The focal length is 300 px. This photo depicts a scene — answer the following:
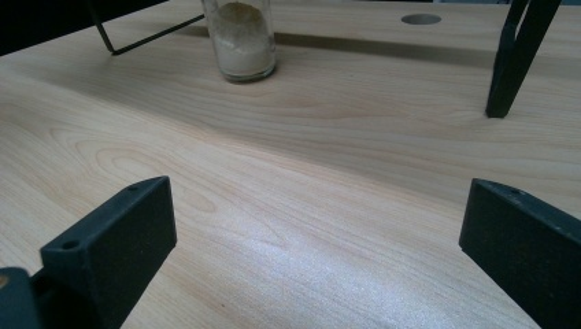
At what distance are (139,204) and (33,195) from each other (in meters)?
0.234

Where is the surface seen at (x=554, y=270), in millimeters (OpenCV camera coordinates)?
(56, 23, 63)

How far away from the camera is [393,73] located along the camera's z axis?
0.350 meters

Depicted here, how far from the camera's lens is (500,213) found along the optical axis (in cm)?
7.5

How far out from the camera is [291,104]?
1.022 ft

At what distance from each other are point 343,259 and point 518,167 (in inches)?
6.05

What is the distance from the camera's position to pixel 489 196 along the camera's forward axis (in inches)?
3.05

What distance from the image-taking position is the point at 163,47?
19.11 inches

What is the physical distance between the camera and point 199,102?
1.092 ft

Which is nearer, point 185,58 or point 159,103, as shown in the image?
point 159,103

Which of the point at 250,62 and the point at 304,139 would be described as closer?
the point at 304,139

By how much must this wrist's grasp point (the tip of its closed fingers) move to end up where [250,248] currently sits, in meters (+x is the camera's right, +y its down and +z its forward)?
(-0.033, 0.046, 0.071)

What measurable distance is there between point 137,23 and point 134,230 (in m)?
0.680

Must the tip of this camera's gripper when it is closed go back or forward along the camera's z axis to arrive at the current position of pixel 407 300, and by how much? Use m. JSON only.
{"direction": "forward", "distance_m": 0.040}

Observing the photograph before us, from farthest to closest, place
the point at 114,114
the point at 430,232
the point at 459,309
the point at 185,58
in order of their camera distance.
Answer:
the point at 185,58 → the point at 114,114 → the point at 430,232 → the point at 459,309

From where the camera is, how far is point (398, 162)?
0.762 ft

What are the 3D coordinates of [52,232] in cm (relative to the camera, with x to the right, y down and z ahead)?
(-16.6, 4.8, 20.6)

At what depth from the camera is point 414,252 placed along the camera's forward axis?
0.566 feet

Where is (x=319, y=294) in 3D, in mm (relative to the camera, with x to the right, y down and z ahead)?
(16, 69, 159)

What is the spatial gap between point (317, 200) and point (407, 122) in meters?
0.125

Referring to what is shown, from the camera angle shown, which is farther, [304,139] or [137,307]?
[304,139]

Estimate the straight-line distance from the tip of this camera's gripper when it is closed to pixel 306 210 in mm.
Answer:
94

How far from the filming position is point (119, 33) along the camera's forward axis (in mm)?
569

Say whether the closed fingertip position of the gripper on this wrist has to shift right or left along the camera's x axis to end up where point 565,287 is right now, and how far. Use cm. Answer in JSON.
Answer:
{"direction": "right", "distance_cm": 4.9}

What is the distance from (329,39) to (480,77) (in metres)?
0.219

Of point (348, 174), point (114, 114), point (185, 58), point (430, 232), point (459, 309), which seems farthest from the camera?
point (185, 58)

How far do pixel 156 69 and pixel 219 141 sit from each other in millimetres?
221
